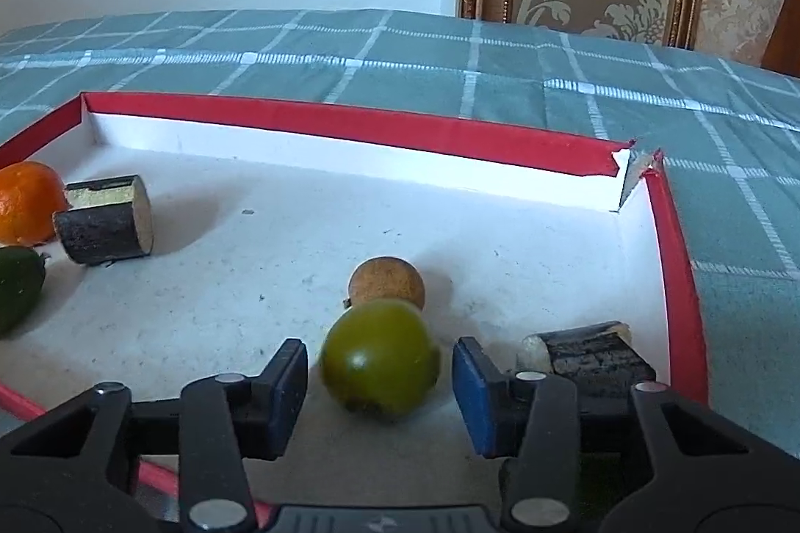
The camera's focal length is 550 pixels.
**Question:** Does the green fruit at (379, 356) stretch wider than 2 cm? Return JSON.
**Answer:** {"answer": true}

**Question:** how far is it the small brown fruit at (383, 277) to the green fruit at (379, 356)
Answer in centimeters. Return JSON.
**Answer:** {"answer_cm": 4.0}

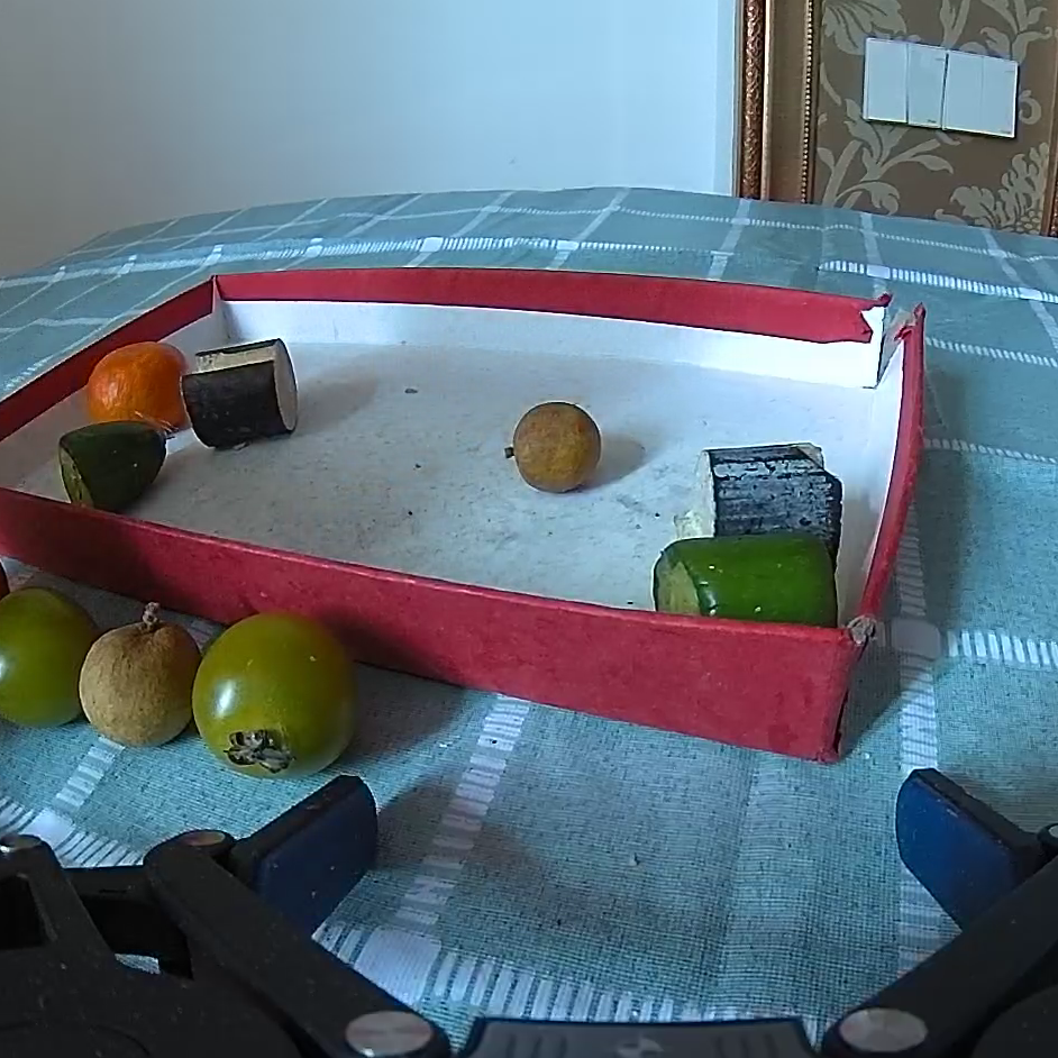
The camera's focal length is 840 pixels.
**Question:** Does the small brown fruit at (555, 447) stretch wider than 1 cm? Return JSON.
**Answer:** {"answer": true}

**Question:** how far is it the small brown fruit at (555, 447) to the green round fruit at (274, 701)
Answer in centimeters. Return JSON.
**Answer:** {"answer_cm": 11.5}

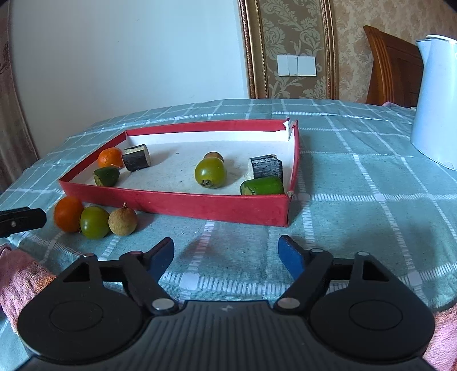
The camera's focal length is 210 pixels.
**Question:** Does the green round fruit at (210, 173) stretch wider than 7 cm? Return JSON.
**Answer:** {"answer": false}

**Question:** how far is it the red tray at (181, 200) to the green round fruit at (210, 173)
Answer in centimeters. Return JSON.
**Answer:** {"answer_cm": 5.0}

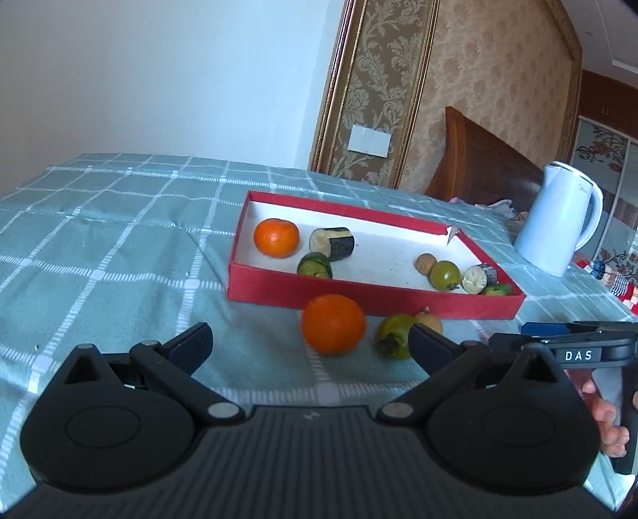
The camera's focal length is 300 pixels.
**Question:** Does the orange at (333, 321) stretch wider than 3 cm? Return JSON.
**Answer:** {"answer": true}

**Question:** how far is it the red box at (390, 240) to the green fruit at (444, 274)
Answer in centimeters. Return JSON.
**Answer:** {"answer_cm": 11.7}

